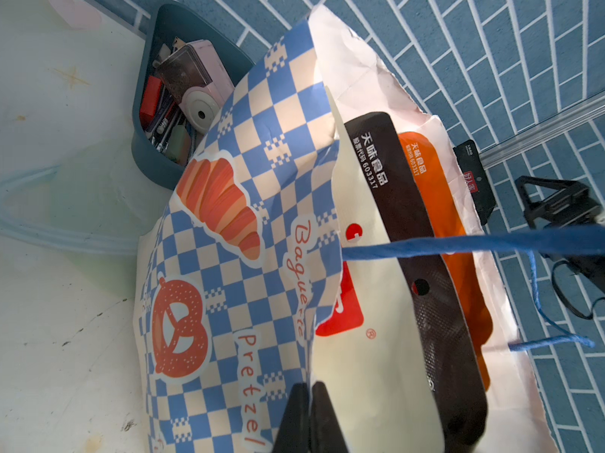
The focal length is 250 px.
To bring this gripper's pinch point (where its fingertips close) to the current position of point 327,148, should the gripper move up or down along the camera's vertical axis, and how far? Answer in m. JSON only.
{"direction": "up", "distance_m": 0.089}

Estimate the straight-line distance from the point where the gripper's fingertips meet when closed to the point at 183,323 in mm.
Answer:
99

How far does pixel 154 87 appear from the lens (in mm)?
316

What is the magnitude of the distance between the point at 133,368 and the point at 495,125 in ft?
2.686

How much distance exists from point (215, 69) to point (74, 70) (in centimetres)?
15.2

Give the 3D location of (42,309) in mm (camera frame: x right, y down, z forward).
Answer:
(-218, 65, 215)

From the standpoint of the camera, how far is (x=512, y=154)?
2.184 feet

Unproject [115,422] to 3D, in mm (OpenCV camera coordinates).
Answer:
(-164, 161, 217)

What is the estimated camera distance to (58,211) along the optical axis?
9.64 inches

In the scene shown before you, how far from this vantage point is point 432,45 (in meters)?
0.447

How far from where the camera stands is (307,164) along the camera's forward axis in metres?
0.123

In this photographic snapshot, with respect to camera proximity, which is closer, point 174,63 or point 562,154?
point 174,63

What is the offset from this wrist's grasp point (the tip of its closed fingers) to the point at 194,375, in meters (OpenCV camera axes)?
(-0.066, 0.026, 0.055)

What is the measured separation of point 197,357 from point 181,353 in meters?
0.013

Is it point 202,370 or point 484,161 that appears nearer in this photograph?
point 202,370

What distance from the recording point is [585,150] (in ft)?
1.882

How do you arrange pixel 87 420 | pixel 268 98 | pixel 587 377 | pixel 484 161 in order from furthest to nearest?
pixel 484 161
pixel 587 377
pixel 87 420
pixel 268 98

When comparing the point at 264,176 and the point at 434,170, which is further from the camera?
the point at 434,170

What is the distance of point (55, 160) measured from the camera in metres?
0.258

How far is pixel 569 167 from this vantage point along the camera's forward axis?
0.586 metres

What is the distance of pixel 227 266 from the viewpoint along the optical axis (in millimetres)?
149

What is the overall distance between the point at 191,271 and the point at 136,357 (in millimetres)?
153

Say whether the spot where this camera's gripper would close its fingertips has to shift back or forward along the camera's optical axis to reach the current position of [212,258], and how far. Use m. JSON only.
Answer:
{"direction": "forward", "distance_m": 0.062}

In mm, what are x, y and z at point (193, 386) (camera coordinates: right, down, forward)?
(-64, 88, 146)

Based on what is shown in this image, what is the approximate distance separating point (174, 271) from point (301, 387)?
0.116 m

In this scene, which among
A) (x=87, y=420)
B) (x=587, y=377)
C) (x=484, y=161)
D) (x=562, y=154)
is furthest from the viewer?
(x=484, y=161)

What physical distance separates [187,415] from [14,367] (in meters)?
0.160
